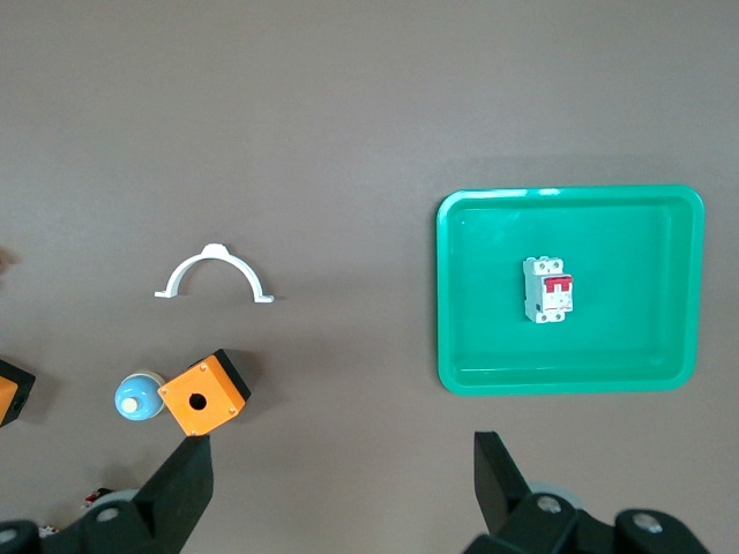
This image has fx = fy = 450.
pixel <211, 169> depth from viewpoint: 572 millimetres
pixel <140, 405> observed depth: 570 millimetres
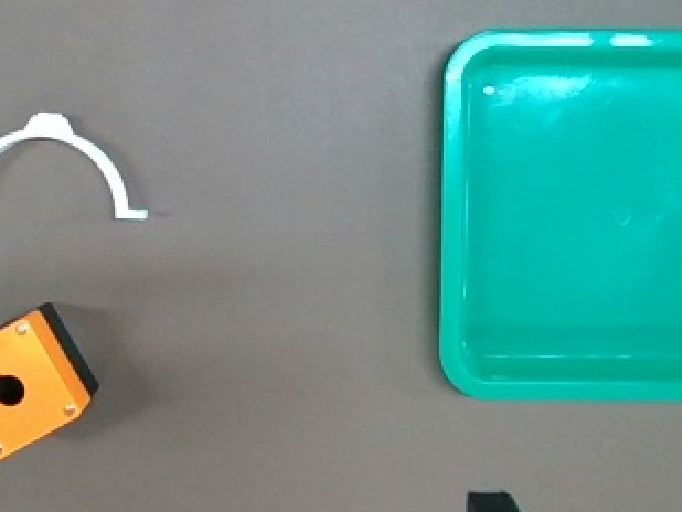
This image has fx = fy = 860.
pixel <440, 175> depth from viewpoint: 634 millimetres
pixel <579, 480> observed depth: 674 millimetres
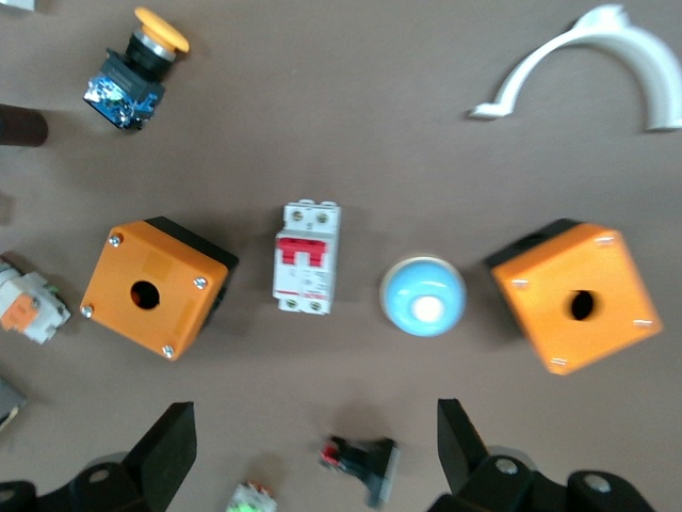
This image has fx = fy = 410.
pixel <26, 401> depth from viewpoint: 387 millimetres
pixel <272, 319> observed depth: 352 millimetres
